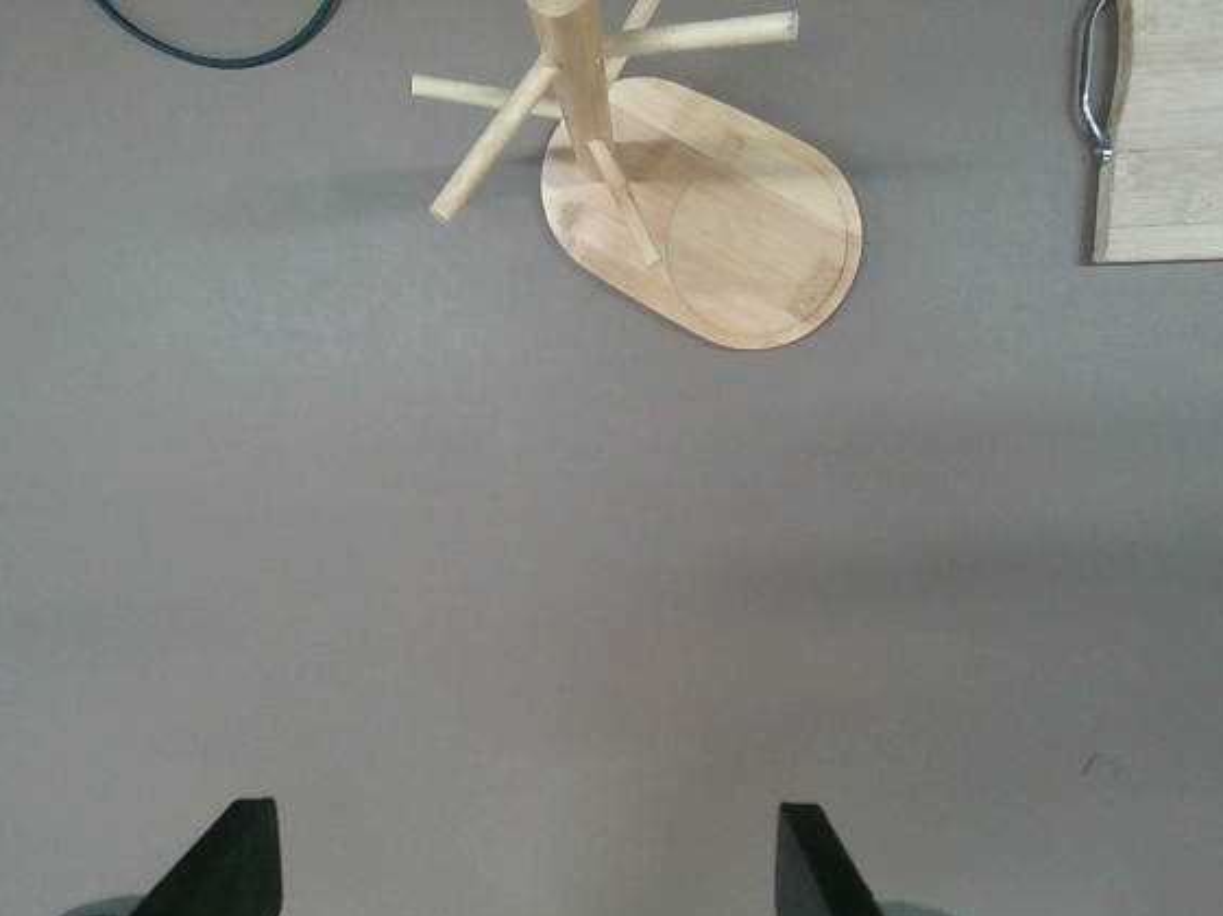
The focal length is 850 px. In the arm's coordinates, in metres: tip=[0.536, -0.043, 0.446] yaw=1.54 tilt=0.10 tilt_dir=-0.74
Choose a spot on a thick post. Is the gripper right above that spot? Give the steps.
Thick post: pixel (580, 92)
Going straight down, the gripper lands at: (607, 516)
Error right in the image ~ -0.002 m
Error up in the image ~ 0.216 m
Image right, in the arm's axes = (cos(yaw), sin(yaw)) = (cos(1.54), sin(1.54)) = (0.031, 1.000)
Image up, in the arm's axes = (-sin(yaw), cos(yaw)) = (-1.000, 0.031)
Move = error right * image right + error up * image up = -0.002 * (0.031, 1.000) + 0.216 * (-1.000, 0.031) = (-0.216, 0.005) m
Target = tip + move = (0.536, -0.043) + (-0.216, 0.005) = (0.320, -0.038) m
Length of the move = sqrt((-0.216)**2 + 0.005**2) = 0.216 m
Lined up (within 0.02 m)? 0.216 >= 0.02, so no
